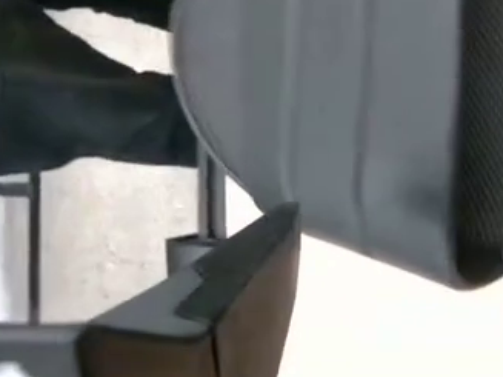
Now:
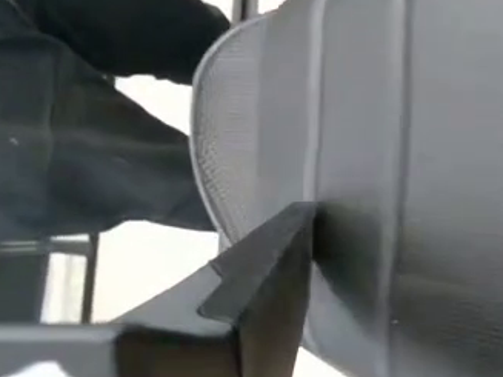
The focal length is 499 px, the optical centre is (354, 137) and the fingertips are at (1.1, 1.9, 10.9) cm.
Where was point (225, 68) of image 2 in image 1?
[202, 15]
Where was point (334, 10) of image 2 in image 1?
out of view
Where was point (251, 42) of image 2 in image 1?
out of view
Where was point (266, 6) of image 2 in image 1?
out of view
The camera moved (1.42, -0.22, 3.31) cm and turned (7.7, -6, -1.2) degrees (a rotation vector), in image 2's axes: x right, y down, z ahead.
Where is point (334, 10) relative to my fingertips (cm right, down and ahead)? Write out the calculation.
Match in image 1: out of view, so can't triangulate
Depth ≈ 10.8 cm
Right of the camera = (x - centre x) · depth / focal length = (334 - 354) · 10.8 / 499 = -0.4 cm
Down from the camera = (y - centre y) · depth / focal length = (10 - 137) · 10.8 / 499 = -2.7 cm
Offset = (right, down, depth) - fingertips = (-0.4, -2.7, 10.8) - (1.1, 1.9, 10.9) = (-1.5, -4.6, -0.1) cm
Between the fingers? no
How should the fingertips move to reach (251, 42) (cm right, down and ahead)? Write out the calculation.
Match in image 1: out of view, so can't triangulate
Depth ≈ 15.1 cm
Right of the camera = (x - centre x) · depth / focal length = (251 - 354) · 15.1 / 499 = -3.1 cm
Down from the camera = (y - centre y) · depth / focal length = (42 - 137) · 15.1 / 499 = -2.9 cm
Offset = (right, down, depth) - fingertips = (-3.1, -2.9, 15.1) - (1.1, 1.9, 10.9) = (-4.2, -4.8, 4.2) cm
Between the fingers? no
